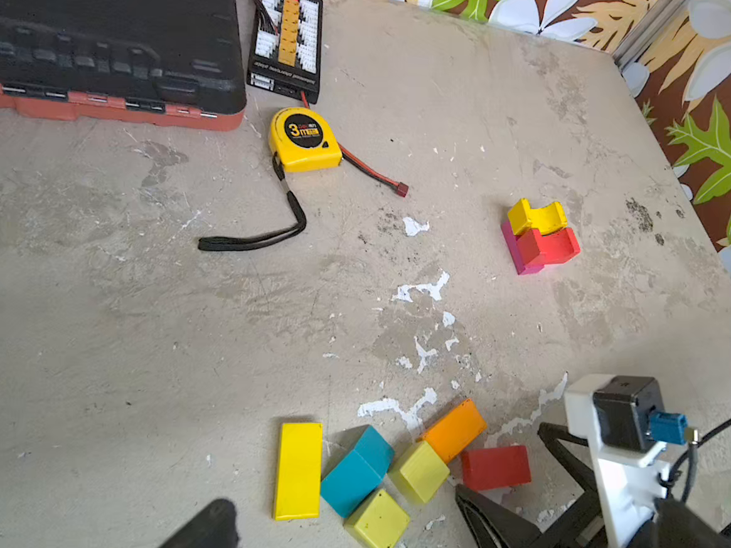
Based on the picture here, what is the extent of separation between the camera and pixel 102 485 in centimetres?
28.5

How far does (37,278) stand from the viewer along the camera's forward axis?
32.6 centimetres

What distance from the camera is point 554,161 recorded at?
55.6cm

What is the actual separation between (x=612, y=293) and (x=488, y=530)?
13.46 inches

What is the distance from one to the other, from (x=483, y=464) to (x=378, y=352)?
12.5 cm

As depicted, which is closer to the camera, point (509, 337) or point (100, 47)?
point (100, 47)

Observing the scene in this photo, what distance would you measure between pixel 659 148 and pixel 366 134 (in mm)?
555

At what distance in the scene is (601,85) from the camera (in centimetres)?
68.9

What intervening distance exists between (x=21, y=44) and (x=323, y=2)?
0.293 metres

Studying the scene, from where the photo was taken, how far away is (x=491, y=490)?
0.341m

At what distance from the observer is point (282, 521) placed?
0.287 m

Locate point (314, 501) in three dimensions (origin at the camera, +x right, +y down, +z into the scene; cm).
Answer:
(-3.2, 14.4, 29.3)

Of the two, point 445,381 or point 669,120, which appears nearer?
point 445,381

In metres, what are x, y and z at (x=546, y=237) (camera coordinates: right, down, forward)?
(0.207, -0.039, 0.450)

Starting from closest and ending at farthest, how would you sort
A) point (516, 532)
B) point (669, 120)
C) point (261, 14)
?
point (516, 532) < point (261, 14) < point (669, 120)

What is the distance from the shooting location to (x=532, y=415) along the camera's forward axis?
38.2 centimetres

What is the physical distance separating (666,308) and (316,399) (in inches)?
18.71

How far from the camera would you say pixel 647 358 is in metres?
0.455

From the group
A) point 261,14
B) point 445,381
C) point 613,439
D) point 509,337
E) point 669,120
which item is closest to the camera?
point 613,439

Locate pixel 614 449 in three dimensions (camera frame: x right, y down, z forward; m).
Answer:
(0.139, 0.092, 0.212)

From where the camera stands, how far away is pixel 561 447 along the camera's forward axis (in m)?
0.325

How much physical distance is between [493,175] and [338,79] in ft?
0.674

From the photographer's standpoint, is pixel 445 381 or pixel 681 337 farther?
pixel 681 337
